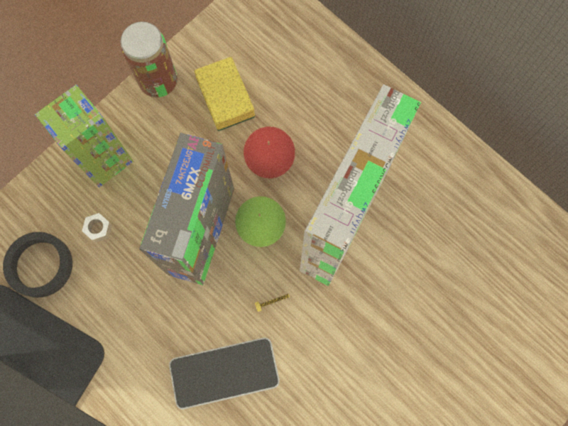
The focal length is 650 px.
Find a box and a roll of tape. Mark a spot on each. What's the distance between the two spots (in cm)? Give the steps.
Box: at (356, 184), depth ≈ 77.2 cm
Roll of tape: at (19, 250), depth ≈ 103.0 cm
Difference in the image plane ≈ 51.3 cm
Depth difference = 103.0 - 77.2 = 25.8 cm
Distance = √(difference in the image plane² + depth difference²) = √(51.3² + 25.8²) = 57.4 cm
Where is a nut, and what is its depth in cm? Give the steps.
Pixel: (91, 222)
Edge pixels: (85, 218), (108, 237)
Span in pixels = √((108 - 85)² + (237 - 218)²) = 30 px
Real span ≈ 4.9 cm
Depth = focal length · real span / span in pixels = 650 · 4.9 / 30 = 106.2 cm
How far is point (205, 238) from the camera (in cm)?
93.6
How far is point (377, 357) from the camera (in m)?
1.002
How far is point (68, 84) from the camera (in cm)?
189.8
